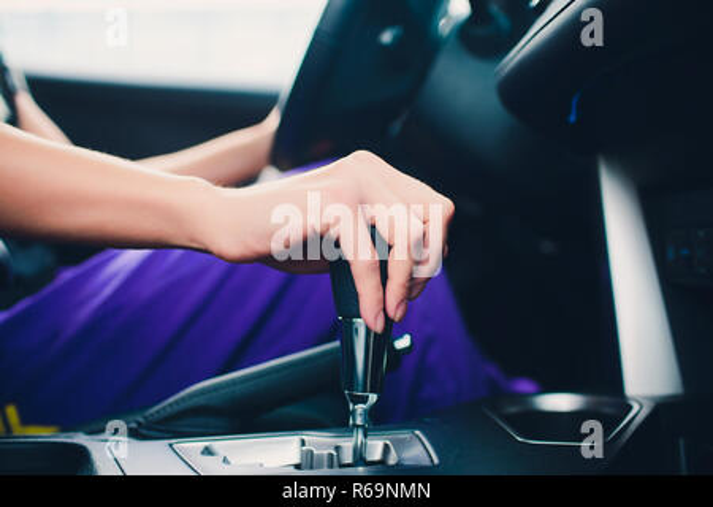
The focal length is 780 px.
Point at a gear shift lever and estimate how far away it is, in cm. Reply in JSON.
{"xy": [358, 347], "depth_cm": 46.6}
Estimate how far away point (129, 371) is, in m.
0.67
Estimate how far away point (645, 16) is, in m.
0.45
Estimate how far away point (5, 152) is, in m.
0.43
